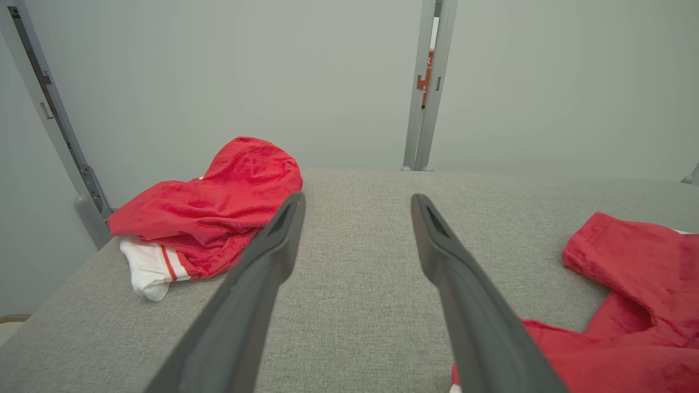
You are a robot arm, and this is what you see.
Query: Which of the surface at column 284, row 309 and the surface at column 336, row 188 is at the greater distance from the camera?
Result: The surface at column 336, row 188
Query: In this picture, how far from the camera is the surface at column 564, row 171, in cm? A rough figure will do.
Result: Approximately 82 centimetres
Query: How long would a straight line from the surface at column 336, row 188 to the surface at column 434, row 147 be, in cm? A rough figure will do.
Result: Approximately 48 centimetres
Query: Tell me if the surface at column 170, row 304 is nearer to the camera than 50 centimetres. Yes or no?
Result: Yes
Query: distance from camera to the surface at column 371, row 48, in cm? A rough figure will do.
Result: Approximately 66 centimetres
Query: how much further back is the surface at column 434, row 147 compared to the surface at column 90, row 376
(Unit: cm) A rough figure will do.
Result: Approximately 61 centimetres
